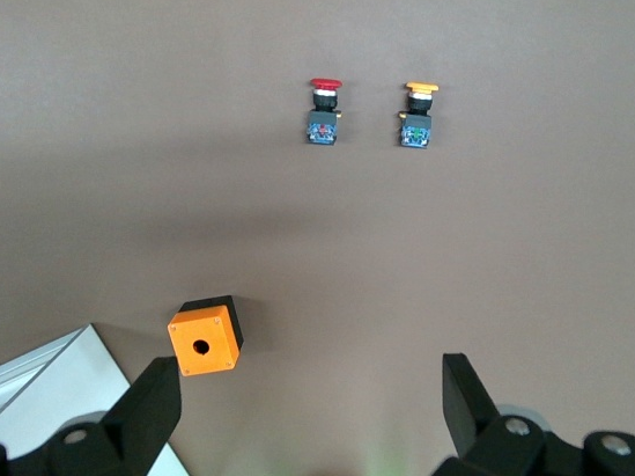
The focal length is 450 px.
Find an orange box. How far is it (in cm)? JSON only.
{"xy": [205, 331], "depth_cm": 57.6}
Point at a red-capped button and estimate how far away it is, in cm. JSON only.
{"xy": [320, 82], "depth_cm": 53.1}
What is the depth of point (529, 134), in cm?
57.0
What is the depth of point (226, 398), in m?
0.67
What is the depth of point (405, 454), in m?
0.70
